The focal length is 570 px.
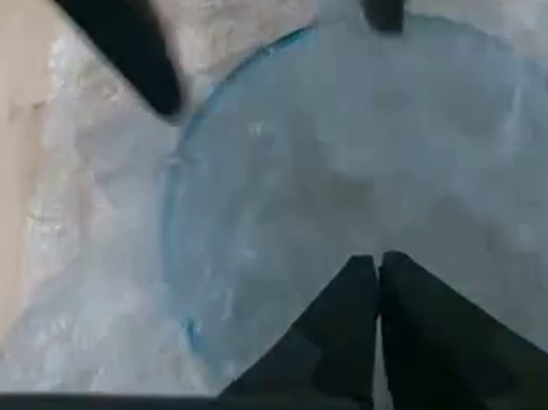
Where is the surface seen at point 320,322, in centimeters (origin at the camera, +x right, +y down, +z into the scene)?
(0.6, 1.5, 7.5)

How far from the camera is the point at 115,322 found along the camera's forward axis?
21.4cm

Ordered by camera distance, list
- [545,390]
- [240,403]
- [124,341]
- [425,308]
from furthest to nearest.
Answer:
[124,341]
[425,308]
[545,390]
[240,403]

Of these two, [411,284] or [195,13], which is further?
[195,13]

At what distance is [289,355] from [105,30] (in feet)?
0.20

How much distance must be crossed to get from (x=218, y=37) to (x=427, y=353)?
0.20 metres

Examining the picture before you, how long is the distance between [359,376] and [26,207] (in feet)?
0.69

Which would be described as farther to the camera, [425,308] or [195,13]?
[195,13]

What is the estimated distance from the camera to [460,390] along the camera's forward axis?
0.200 feet

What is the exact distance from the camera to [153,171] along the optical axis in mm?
229

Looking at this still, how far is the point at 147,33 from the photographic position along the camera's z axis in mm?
95

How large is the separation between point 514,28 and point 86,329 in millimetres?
200

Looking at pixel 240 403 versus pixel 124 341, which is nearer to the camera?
pixel 240 403

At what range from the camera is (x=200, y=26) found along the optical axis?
0.24m

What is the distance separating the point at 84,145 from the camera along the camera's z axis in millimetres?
241

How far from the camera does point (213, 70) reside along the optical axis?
0.24 m

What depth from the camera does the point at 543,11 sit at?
21.0 centimetres

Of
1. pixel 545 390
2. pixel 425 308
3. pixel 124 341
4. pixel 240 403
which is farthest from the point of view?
pixel 124 341

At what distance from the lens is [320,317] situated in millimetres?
77

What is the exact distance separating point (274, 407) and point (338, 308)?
4.5 cm

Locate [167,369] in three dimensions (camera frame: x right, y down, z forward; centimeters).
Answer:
(-3.7, 5.8, 20.4)

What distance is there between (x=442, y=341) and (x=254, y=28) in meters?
0.20

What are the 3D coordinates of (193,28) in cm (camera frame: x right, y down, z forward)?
(-3.5, -7.7, 24.6)
